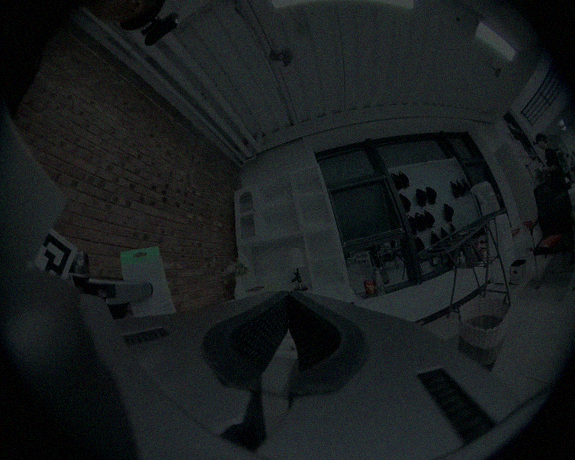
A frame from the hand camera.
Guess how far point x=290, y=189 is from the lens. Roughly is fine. Approx. 1.6 meters.
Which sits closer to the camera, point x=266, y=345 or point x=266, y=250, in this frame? Point x=266, y=345.
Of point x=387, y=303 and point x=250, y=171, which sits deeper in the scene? Point x=250, y=171.
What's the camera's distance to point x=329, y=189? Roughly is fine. Approx. 1.8 meters.
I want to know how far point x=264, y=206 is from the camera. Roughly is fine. Approx. 1.5 meters.
